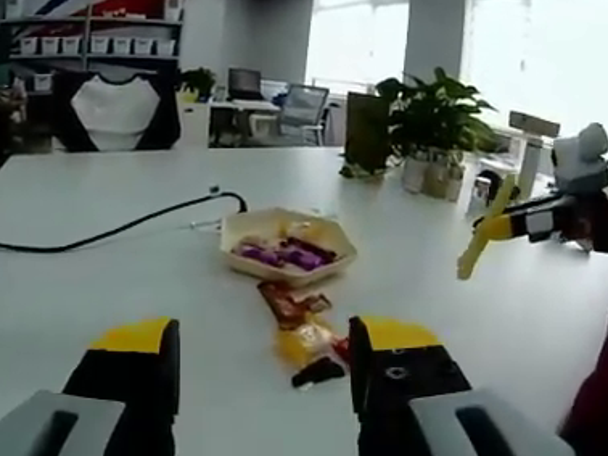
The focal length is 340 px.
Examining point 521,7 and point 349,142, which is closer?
point 349,142

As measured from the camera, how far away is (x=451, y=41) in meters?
2.257

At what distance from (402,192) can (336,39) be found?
3296mm

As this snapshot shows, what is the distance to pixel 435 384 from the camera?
7.0 cm

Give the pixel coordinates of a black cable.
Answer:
(81, 242)

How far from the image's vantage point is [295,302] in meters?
0.408

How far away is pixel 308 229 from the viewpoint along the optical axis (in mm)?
566

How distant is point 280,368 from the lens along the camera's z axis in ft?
1.025

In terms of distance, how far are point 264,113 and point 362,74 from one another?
1.189 m

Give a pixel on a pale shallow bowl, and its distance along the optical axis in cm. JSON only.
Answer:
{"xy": [290, 245], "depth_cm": 51.6}

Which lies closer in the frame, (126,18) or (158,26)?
(126,18)

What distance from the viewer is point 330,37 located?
11.667 feet

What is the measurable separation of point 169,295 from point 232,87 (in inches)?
122.35

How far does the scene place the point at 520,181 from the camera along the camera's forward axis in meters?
1.006

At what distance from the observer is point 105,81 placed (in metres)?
0.935

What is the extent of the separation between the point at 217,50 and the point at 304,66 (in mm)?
1485

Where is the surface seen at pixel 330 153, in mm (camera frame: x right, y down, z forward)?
(106, -288, 1303)

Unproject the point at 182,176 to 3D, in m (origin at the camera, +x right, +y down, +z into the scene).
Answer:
(-0.306, -0.125, 0.806)

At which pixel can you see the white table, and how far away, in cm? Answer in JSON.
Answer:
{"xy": [65, 303], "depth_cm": 31.4}

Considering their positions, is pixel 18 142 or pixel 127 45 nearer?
pixel 18 142
